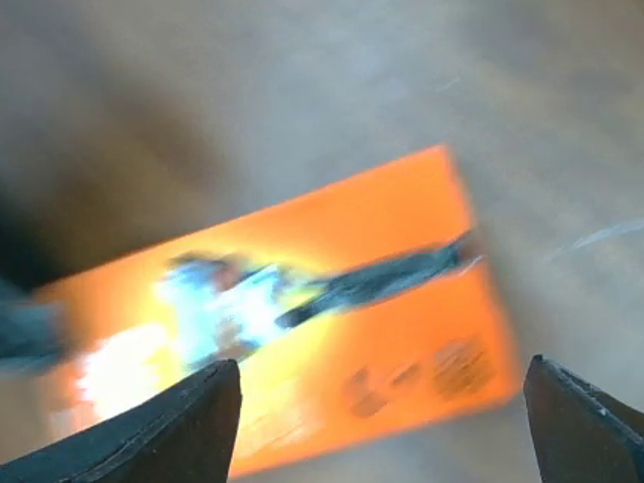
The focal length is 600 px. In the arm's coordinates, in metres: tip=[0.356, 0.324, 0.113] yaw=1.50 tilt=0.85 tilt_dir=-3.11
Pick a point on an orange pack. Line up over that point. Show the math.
Orange pack: pixel (349, 294)
Spot straight below the gripper: (410, 338)
Error right in the picture ≈ -0.024 m
Error up in the picture ≈ 0.017 m
Picture right, in the arm's axes = (cos(yaw), sin(yaw)) = (cos(1.50), sin(1.50)) = (0.071, 0.997)
Picture up, in the arm's axes = (-sin(yaw), cos(yaw)) = (-0.997, 0.071)
Move = error right × picture right + error up × picture up = -0.024 × (0.071, 0.997) + 0.017 × (-0.997, 0.071) = (-0.019, -0.023) m
Target = tip + move = (0.356, 0.324) + (-0.019, -0.023) = (0.337, 0.301) m
Distance to move = √((-0.019)² + (-0.023)²) = 0.030 m
Lined up already (within 0.02 m)? 0.030 ≥ 0.02, so no
